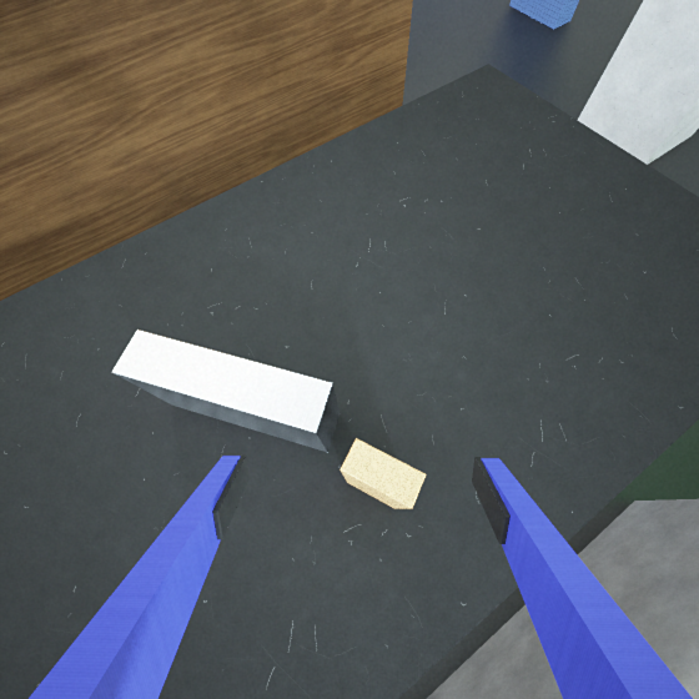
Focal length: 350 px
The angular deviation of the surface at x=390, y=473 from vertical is 90 degrees.
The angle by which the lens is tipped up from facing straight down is 24 degrees.
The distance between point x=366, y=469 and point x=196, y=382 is 144 mm.
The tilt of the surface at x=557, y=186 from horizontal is 0 degrees.
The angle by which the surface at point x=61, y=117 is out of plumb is 0 degrees.
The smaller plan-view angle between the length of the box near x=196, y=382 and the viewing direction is 69 degrees.
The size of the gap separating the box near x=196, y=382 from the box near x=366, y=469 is 29 mm.
